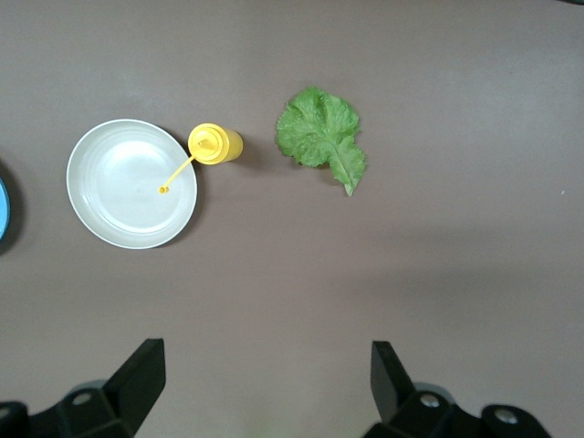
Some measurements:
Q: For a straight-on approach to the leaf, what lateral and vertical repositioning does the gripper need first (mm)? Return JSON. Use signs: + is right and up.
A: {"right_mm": 49, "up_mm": 157}
